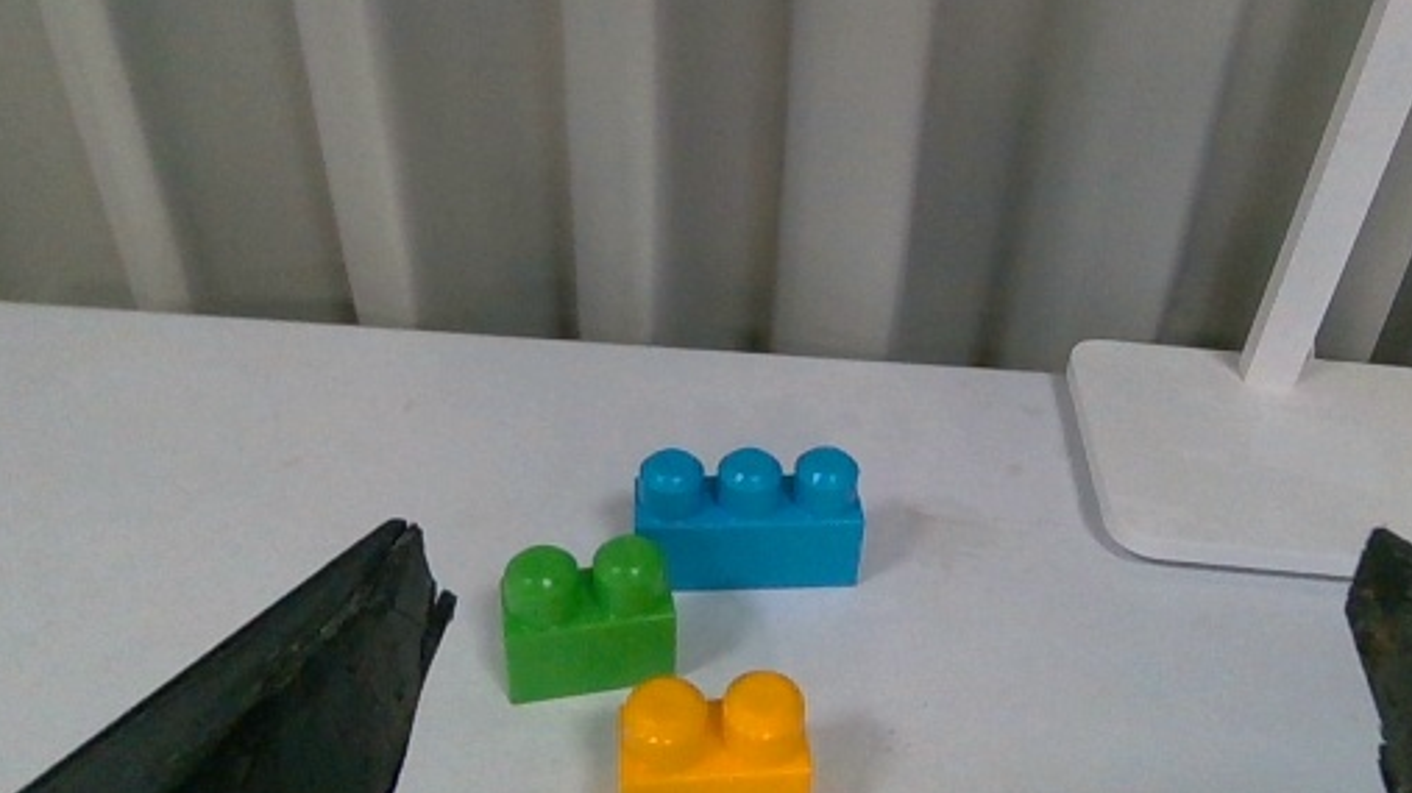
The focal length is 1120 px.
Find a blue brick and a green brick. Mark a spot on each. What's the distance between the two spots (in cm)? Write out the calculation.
Blue brick: at (750, 527), depth ~ 46.8 cm
Green brick: at (589, 630), depth ~ 41.4 cm
Difference in the image plane ~ 6.6 cm
Depth difference = 46.8 - 41.4 = 5.4 cm
Distance = sqrt(difference in the image plane**2 + depth difference**2) = sqrt(6.6**2 + 5.4**2) = 8.5 cm
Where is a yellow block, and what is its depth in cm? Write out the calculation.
Pixel: (706, 769)
Edges: (620, 764), (809, 753)
Size in pixels = sqrt((809 - 620)**2 + (764 - 753)**2) = 189 px
True size ~ 6.2 cm
Depth = focal length * true size / size in pixels = 1120 * 6.2 / 189 = 36.7 cm
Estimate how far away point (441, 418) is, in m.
0.591
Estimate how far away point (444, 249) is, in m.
0.681
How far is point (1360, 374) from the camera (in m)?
0.645
